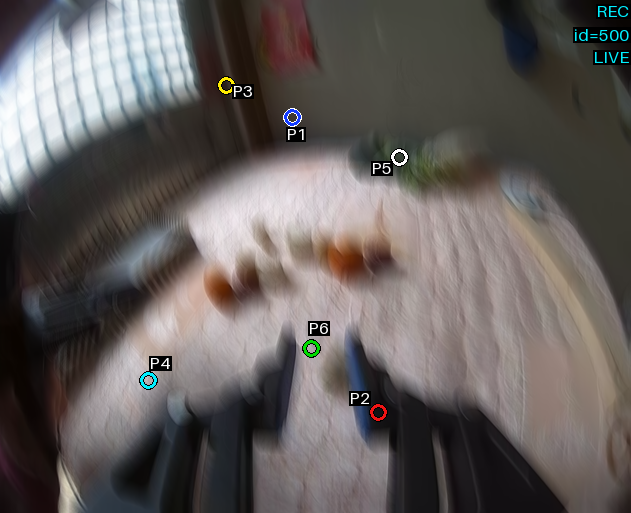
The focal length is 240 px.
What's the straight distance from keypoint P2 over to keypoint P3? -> Somewhere around 34.8 inches.
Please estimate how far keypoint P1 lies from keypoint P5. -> Somewhere around 19.7 inches.
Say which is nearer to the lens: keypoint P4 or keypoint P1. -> Pretty sure it's keypoint P4.
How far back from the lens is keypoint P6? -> About 7.2 inches from the camera.
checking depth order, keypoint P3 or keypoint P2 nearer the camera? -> Keypoint P2 is closest.
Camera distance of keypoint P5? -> I'd say 15.5 inches.
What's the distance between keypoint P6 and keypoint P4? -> roughly 6.4 inches
